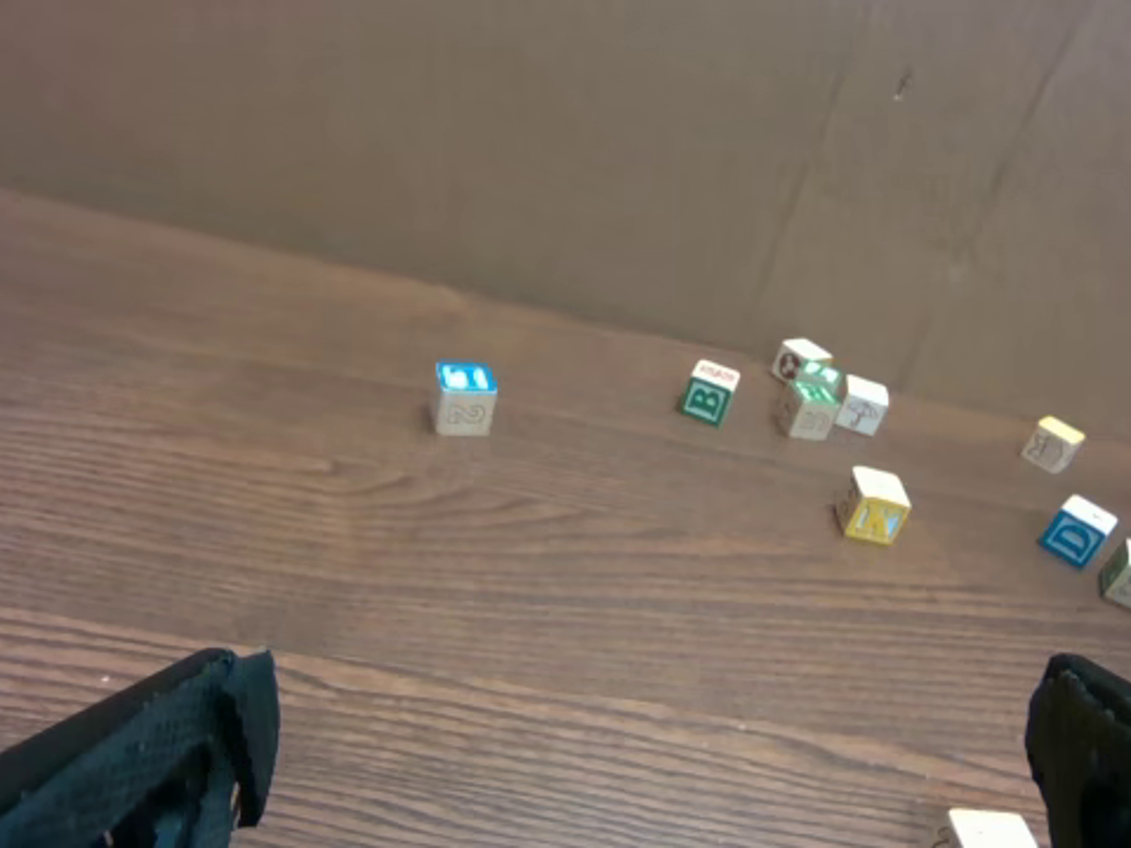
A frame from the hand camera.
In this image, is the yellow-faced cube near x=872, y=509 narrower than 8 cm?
yes
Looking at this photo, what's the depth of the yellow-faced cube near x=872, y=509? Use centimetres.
Roughly 43.6 cm from the viewpoint.
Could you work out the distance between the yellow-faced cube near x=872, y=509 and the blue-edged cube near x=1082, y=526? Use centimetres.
About 15.0 cm, straight-line.
